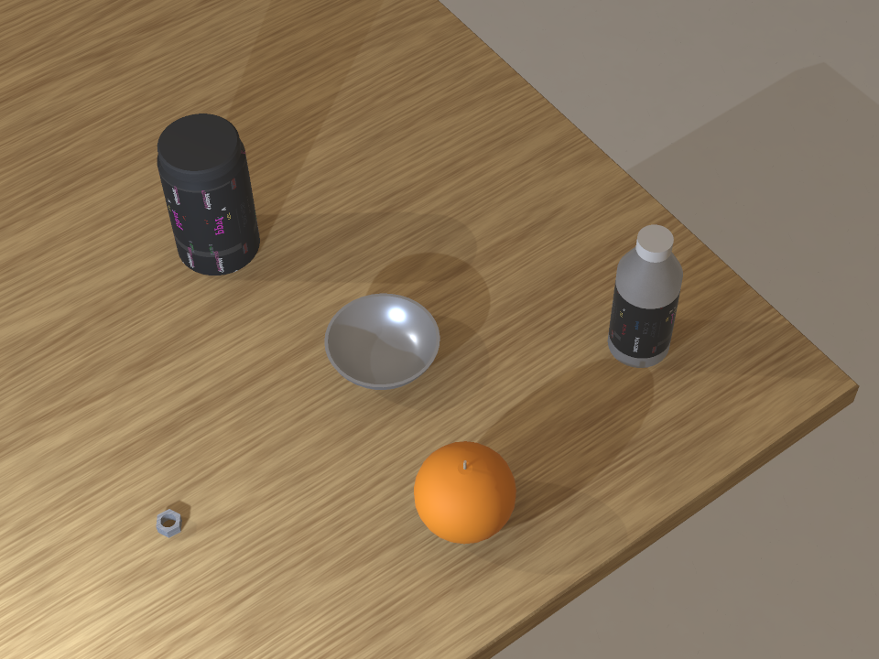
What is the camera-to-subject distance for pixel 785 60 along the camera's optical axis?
2500 millimetres

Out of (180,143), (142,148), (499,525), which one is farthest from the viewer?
(142,148)

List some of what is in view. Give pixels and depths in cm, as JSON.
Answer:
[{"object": "jar", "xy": [208, 194], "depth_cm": 134.0}, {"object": "bottle", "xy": [645, 299], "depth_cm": 129.2}]

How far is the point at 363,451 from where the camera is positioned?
1325mm

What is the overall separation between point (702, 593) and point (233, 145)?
3.071 ft

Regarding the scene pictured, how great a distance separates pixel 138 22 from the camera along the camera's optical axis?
1.644 m

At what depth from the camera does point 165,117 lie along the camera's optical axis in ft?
5.121

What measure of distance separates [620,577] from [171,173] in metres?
0.901

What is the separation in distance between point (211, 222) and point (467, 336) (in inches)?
9.95

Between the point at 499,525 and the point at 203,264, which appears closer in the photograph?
the point at 499,525

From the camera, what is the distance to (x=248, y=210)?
1396mm

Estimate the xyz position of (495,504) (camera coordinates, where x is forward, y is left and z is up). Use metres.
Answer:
(1.222, -0.045, -0.140)

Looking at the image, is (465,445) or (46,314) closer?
(465,445)

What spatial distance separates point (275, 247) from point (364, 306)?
127mm

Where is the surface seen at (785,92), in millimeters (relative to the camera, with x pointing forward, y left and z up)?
(2458, -555, 380)

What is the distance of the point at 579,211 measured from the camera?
1481 mm

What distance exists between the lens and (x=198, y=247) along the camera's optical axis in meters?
1.401

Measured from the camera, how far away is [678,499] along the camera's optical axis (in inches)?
50.95
